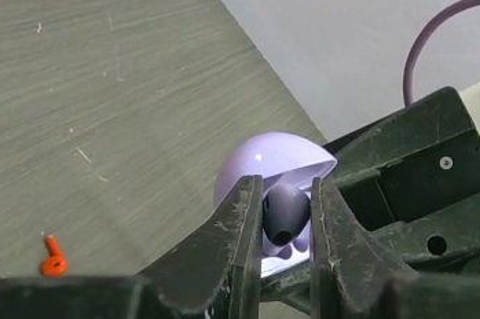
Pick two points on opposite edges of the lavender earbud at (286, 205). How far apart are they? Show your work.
Actual size ≈ 1.6 cm
Edge pixels: (286, 183), (286, 244)
Size in the image = 244 - 183 = 61 px
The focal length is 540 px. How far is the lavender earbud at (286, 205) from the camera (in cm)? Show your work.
Distance from the camera = focal length * actual size / size in the image = 540 * 1.6 / 61 = 14.2 cm
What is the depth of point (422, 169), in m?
0.242
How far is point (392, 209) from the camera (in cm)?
24.2
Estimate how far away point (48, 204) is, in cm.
41.2
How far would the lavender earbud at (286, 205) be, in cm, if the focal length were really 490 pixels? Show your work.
Distance from the camera = focal length * actual size / size in the image = 490 * 1.6 / 61 = 12.9 cm
